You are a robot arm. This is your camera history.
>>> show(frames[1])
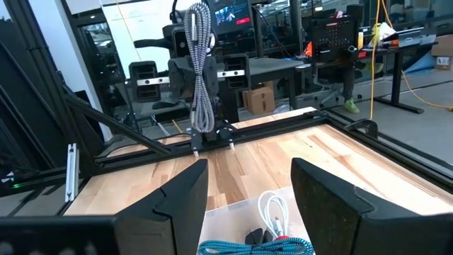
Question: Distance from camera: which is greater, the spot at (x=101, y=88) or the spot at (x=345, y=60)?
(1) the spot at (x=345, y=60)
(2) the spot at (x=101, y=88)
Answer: 2

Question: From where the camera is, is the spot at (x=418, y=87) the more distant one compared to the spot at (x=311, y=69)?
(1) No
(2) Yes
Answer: 2

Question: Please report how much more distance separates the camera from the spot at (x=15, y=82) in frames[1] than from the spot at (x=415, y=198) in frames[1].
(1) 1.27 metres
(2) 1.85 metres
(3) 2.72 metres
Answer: 2

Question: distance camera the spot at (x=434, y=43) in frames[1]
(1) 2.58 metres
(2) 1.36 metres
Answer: 1

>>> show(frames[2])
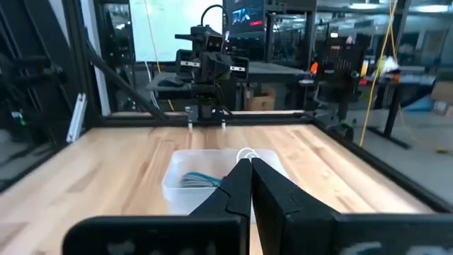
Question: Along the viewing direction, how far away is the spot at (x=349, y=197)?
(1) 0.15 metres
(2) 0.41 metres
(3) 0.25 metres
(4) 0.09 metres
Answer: 2

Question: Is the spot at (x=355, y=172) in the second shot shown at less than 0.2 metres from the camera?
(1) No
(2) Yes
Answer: 1

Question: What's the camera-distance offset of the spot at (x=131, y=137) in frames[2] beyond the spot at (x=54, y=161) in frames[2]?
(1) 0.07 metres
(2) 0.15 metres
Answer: 2

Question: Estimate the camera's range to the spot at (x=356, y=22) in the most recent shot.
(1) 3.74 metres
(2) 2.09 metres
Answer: 1

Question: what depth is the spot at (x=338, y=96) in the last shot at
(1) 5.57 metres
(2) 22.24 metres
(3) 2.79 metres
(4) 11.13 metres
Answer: 3

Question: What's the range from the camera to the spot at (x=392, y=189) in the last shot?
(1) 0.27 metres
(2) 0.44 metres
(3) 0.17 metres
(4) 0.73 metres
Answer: 2

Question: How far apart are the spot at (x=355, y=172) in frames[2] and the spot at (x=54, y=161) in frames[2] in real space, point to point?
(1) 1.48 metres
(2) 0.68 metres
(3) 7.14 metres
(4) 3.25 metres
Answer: 2

